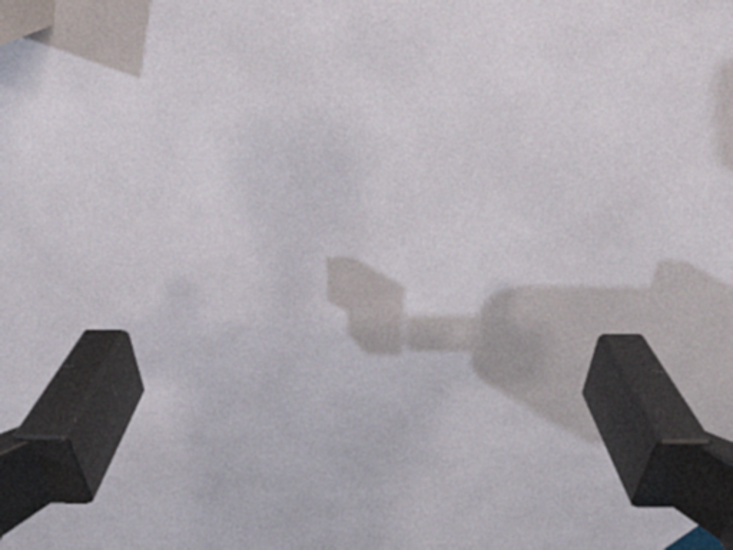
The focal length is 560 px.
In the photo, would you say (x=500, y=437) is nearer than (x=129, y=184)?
No

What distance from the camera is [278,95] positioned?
176 millimetres

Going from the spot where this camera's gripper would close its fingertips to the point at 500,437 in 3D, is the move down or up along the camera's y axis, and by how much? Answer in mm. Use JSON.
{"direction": "down", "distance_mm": 56}

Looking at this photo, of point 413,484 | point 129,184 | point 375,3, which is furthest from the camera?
point 413,484

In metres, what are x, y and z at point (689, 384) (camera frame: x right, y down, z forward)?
(0.138, 0.047, 0.241)

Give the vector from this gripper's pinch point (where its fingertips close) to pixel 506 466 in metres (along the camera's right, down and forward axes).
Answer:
(0.068, 0.073, 0.147)

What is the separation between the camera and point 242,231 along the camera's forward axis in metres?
0.204

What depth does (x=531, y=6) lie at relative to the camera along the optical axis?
161mm

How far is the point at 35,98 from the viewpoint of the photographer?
0.178m

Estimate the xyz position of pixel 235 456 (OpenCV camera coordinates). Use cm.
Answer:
(-6.3, 8.7, 27.3)

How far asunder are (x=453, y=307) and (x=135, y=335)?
130 mm

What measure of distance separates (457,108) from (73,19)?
0.117 metres

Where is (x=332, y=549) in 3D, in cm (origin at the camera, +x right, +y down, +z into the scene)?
(-1.9, 15.3, 31.6)

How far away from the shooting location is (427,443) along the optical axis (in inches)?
10.43

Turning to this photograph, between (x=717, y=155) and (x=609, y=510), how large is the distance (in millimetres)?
193

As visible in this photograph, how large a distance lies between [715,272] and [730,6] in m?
0.094

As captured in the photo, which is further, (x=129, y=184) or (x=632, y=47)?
(x=129, y=184)

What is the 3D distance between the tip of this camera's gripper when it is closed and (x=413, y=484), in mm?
179

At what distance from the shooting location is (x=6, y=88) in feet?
0.580

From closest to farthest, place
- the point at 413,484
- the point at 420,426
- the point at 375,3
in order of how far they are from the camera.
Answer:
the point at 375,3, the point at 420,426, the point at 413,484

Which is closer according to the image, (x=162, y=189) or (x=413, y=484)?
(x=162, y=189)

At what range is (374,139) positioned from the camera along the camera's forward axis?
184 millimetres

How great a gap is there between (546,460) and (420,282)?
12.1cm

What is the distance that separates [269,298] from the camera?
0.220m

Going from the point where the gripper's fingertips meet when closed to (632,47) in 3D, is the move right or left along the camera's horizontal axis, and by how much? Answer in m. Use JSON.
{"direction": "right", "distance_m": 0.079}

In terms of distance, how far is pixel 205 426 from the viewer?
0.858 feet

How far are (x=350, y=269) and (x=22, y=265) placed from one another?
0.124 metres
